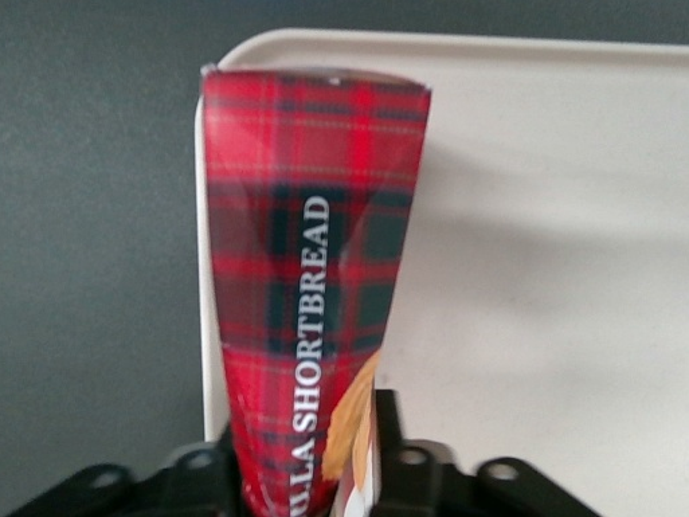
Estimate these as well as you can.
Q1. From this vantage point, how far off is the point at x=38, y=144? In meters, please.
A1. The depth is 0.186 m.

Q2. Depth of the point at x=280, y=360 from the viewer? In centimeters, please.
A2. Looks like 10.1 cm.

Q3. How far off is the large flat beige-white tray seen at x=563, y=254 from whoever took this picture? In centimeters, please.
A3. 21.1 cm or so.

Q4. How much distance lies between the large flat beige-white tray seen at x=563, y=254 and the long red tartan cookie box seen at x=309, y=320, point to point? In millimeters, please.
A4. That's roughly 148 mm.

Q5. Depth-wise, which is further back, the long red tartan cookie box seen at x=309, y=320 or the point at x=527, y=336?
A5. My answer is the point at x=527, y=336.

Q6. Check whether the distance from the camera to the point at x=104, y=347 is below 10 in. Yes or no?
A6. yes

